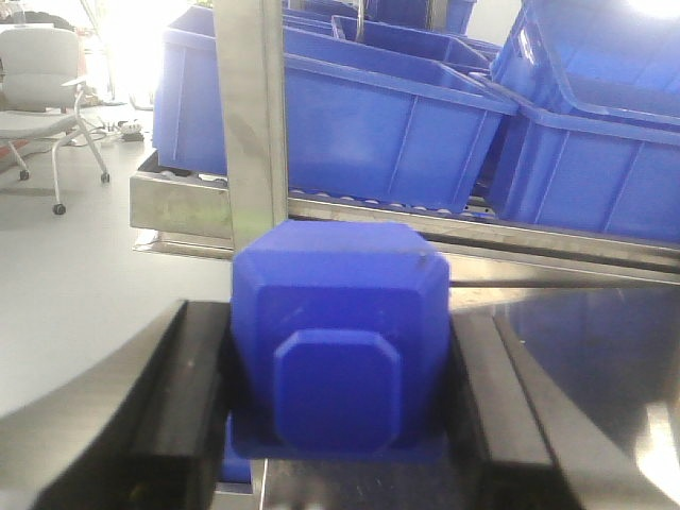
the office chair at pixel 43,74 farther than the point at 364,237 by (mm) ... 2492
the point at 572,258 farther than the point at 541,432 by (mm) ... 605
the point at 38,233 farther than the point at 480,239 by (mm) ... 1636
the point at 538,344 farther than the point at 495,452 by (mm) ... 471
